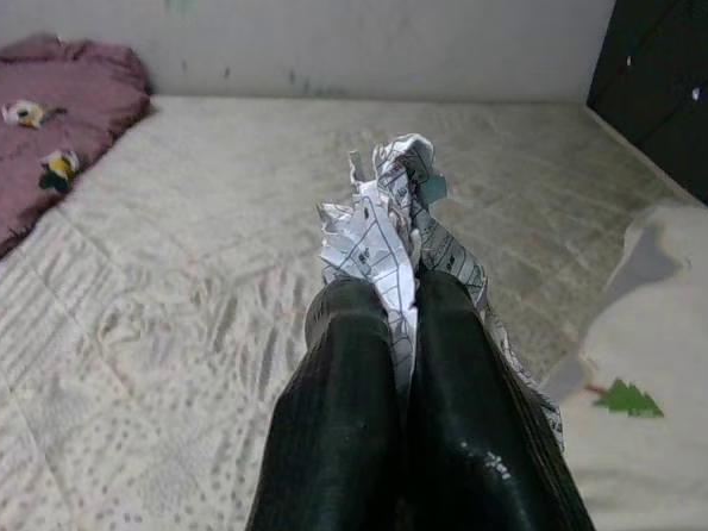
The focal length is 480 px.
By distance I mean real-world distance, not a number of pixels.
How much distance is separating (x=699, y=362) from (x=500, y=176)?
648 millimetres

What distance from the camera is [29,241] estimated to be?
798 millimetres

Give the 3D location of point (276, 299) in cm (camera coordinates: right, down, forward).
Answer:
(-11.0, 4.8, 69.1)

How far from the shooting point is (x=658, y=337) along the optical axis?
448mm

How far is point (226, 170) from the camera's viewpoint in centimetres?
100.3

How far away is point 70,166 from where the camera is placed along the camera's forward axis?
95.5cm

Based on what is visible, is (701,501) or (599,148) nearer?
(701,501)

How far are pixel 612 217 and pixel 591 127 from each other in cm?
43.5

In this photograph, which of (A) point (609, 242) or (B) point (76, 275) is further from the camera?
(A) point (609, 242)

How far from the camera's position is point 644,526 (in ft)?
1.13

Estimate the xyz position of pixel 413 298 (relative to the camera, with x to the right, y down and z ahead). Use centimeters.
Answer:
(1.0, 0.5, 7.8)

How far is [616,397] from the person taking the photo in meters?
0.41

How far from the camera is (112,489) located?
46.6 centimetres

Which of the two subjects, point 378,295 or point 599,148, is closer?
point 378,295

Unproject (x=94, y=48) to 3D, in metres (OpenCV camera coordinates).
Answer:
(-0.692, -0.579, 1.285)

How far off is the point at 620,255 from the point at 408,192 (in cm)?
81.6

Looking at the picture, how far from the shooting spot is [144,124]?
1197 millimetres

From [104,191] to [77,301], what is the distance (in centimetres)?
33.4

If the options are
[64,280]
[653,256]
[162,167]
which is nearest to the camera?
[653,256]

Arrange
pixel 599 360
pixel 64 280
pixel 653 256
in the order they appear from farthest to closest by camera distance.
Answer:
pixel 64 280
pixel 653 256
pixel 599 360

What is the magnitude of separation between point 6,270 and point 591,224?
3.167 feet

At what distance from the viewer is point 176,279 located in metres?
0.72

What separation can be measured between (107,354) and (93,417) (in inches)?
3.72
